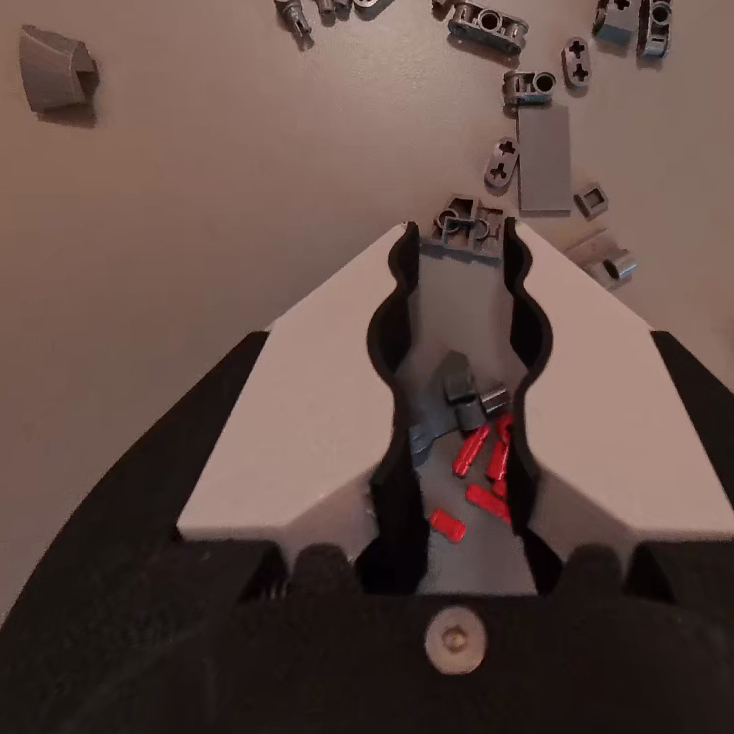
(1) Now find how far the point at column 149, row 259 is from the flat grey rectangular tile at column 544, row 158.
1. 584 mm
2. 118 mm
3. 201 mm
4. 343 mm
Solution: 2
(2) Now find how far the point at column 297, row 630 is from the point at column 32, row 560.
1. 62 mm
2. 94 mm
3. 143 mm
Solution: 3
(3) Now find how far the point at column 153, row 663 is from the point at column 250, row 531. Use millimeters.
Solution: 16 mm
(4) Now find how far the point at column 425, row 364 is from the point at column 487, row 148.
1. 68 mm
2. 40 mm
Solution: 1
